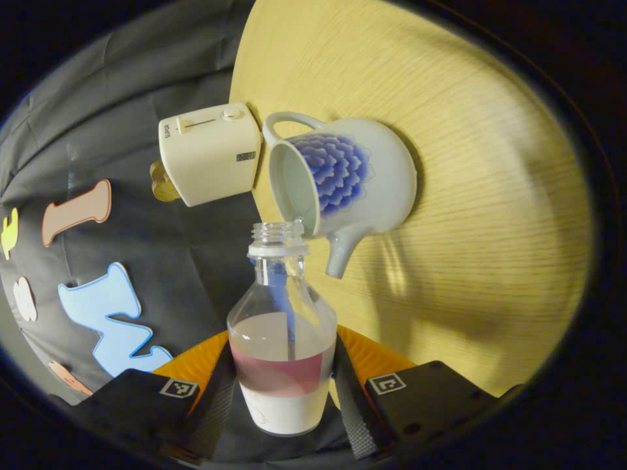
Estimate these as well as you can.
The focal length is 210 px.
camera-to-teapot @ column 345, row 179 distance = 0.085 m
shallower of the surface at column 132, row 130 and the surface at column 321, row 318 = the surface at column 321, row 318
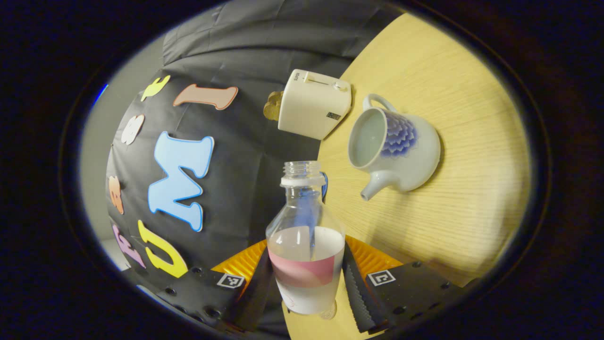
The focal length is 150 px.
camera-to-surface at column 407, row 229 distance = 0.112 m
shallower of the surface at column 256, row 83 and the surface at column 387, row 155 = the surface at column 387, row 155
